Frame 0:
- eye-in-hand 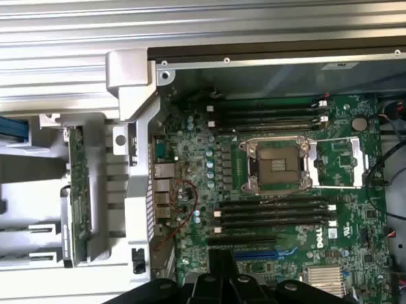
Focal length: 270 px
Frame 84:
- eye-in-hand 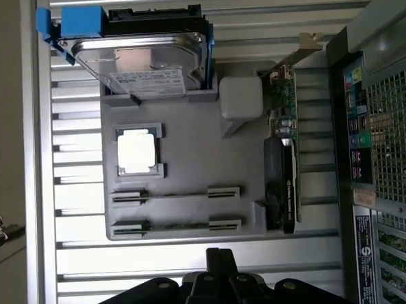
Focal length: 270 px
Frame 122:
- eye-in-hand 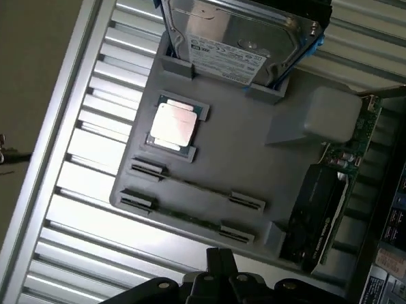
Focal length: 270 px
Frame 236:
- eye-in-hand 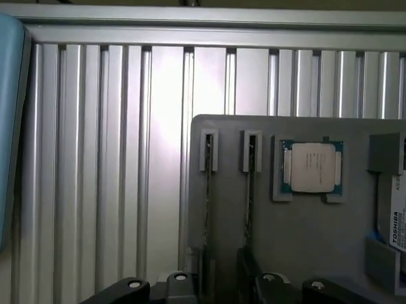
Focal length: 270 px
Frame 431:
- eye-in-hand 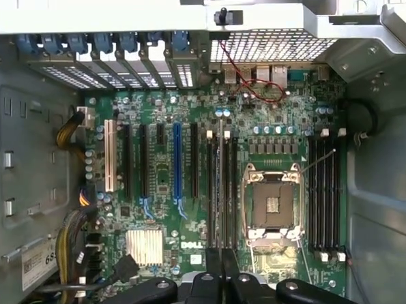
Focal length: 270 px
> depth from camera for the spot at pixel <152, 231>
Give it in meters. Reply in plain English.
Roughly 0.327 metres.
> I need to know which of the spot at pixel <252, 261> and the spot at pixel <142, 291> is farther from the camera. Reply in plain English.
It's the spot at pixel <252, 261>.
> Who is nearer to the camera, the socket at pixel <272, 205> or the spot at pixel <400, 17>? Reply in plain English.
The spot at pixel <400, 17> is nearer.
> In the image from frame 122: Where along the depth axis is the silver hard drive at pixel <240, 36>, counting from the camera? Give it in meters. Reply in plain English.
That's 0.182 metres.
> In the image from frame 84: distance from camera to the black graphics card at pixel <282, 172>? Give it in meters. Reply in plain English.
I'd estimate 0.248 metres.
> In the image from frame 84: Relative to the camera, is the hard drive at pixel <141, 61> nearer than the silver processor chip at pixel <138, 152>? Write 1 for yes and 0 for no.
1
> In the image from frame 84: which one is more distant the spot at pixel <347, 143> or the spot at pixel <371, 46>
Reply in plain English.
The spot at pixel <347, 143> sits farther back.
